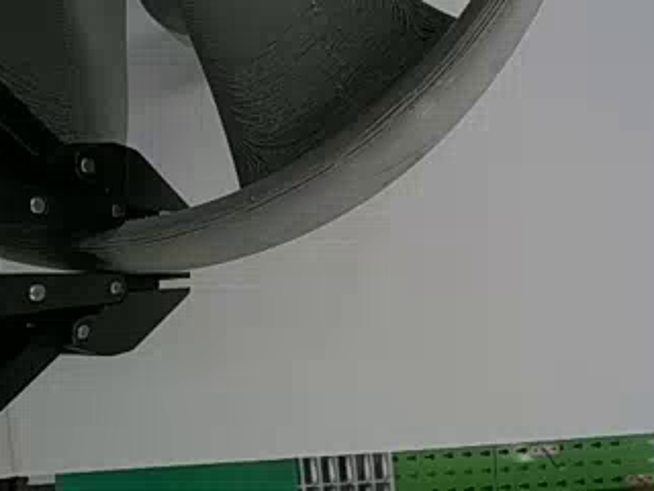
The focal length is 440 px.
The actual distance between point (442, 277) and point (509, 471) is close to 43.5 inches.
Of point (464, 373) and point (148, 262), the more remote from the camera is point (464, 373).
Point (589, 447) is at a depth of 43.2 inches.
